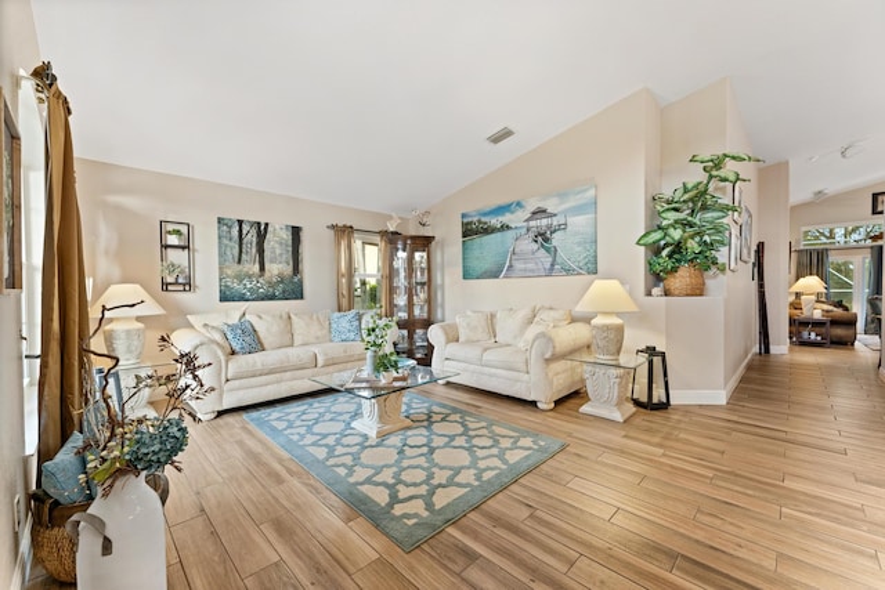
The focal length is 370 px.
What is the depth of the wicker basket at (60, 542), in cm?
149.6
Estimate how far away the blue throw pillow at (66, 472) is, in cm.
155.6
